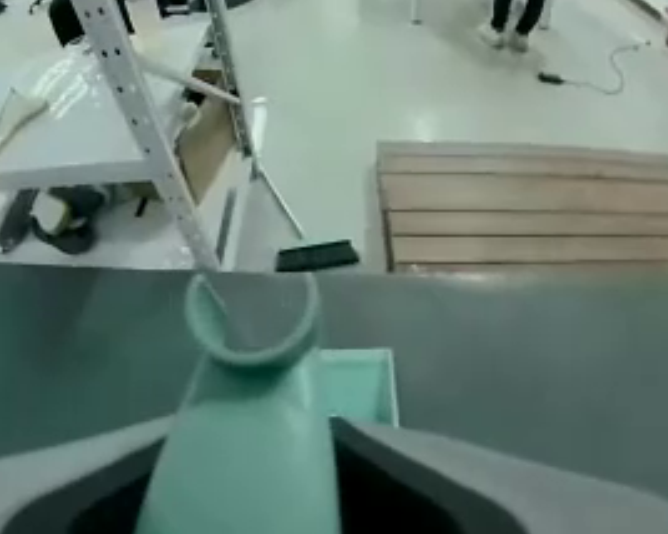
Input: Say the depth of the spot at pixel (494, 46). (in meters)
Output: 1.981 meters
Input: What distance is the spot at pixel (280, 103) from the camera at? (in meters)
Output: 1.674 meters
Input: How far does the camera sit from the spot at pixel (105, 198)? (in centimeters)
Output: 103.9 centimeters
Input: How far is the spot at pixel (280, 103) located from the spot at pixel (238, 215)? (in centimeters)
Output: 79.3 centimeters
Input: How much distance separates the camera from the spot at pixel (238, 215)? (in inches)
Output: 46.2 inches
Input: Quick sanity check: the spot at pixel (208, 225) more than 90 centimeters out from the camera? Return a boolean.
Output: true
